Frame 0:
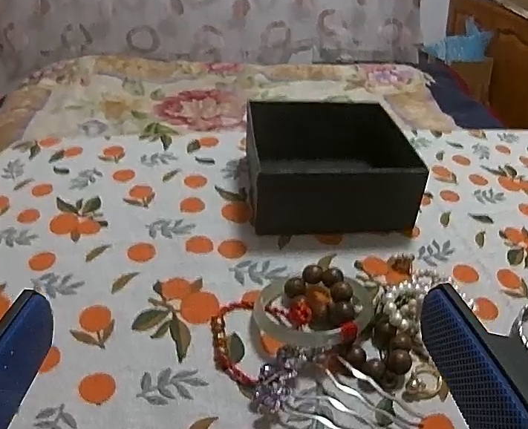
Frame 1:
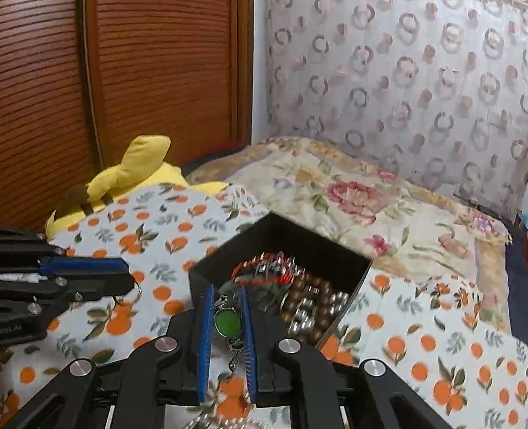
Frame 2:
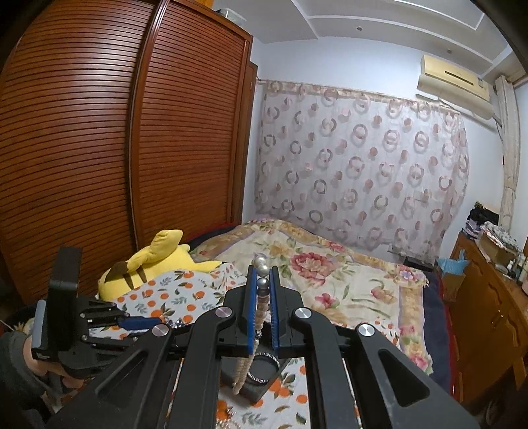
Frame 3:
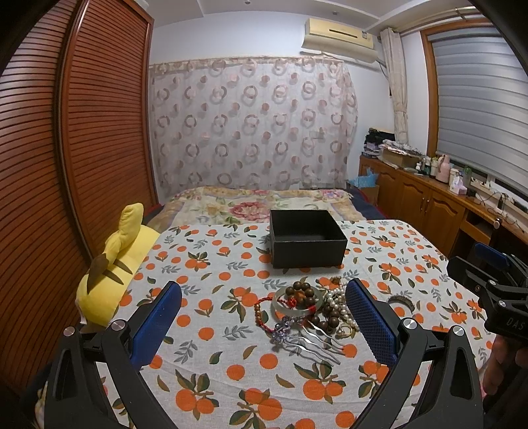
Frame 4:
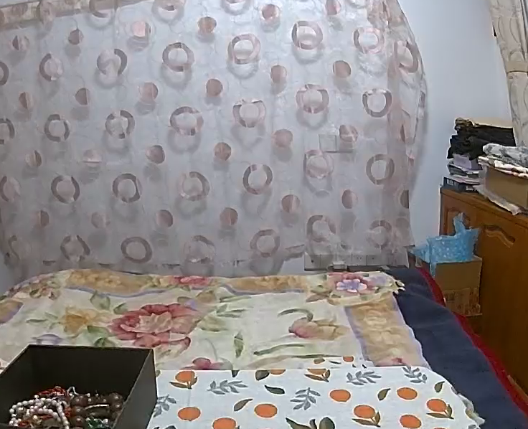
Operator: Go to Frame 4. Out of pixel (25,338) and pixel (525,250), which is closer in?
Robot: Pixel (25,338)
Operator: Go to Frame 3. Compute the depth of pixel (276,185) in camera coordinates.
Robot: 227.5 cm
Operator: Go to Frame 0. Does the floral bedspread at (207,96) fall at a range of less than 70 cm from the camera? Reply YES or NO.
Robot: NO
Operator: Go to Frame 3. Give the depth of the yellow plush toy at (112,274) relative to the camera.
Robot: 42.3 cm
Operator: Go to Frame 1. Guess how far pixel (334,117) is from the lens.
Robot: 197.4 cm
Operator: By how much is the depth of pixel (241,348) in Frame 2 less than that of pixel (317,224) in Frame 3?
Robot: 37.4 cm
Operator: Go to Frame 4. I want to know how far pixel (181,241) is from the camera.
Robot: 220.1 cm
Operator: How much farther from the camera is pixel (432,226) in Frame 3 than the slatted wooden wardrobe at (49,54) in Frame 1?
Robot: 63.5 cm
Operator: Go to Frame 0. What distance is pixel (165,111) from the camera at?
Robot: 120.7 cm
